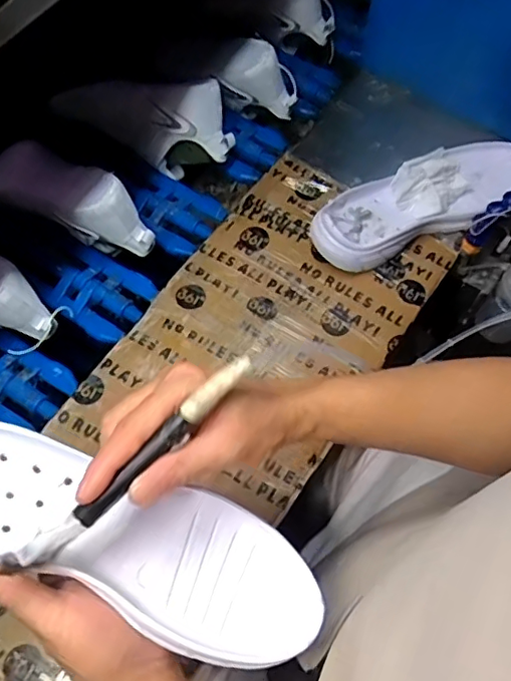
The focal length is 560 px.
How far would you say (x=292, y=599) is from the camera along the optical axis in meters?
0.36

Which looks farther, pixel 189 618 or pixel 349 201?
pixel 349 201

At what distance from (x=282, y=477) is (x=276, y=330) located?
0.16 m

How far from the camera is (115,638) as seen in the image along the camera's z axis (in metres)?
0.35

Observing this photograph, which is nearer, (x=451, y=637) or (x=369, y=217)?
(x=451, y=637)

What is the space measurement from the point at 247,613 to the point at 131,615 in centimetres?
7.4

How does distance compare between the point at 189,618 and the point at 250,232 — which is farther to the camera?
the point at 250,232

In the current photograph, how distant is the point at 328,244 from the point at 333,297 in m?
0.06

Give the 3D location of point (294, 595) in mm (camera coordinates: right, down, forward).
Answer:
(26, 169, 363)

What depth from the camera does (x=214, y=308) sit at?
0.62 metres

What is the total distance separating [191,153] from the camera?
2.446 ft

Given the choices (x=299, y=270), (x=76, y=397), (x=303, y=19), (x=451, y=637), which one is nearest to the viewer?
(x=451, y=637)

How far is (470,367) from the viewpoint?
404 mm

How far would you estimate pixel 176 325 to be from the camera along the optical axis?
0.62m

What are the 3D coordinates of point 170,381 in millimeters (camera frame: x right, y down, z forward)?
(-50, 25, 337)

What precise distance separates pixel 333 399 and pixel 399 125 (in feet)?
1.73

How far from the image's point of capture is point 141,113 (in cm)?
71.2

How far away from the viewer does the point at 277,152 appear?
78.5 centimetres

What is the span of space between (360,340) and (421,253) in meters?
0.14

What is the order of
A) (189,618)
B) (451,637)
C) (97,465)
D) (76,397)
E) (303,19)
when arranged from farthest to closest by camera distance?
1. (303,19)
2. (76,397)
3. (189,618)
4. (97,465)
5. (451,637)

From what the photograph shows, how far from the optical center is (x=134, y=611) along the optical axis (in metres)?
0.35

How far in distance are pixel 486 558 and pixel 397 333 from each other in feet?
1.19

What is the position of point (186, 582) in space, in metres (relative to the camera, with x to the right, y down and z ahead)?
(-0.045, 0.160, 0.366)
